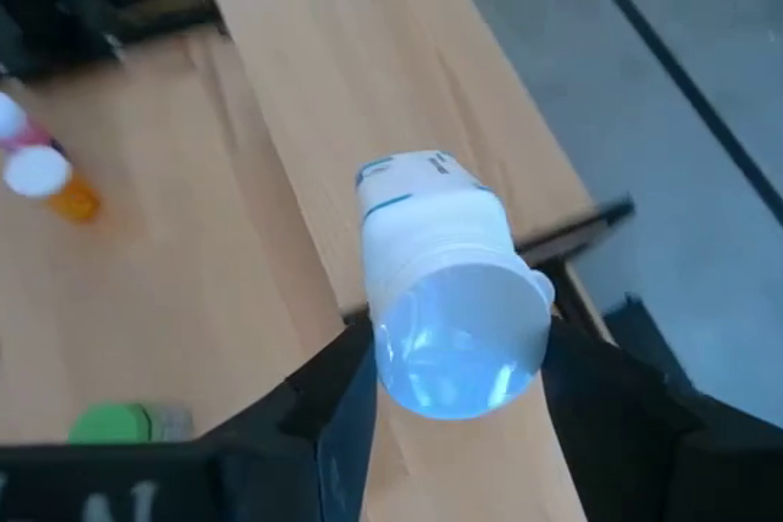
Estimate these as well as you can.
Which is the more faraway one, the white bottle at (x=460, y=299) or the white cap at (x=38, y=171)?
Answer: The white cap
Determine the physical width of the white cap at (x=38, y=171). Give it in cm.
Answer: About 5.1 centimeters
